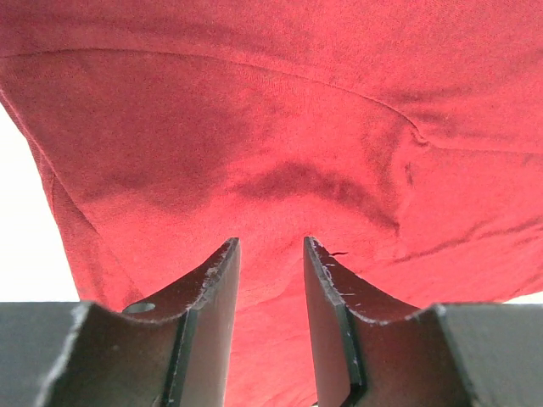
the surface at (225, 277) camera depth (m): 0.105
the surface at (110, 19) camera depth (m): 0.130
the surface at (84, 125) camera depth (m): 0.148
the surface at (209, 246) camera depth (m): 0.202
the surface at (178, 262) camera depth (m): 0.201
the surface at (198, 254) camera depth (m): 0.203
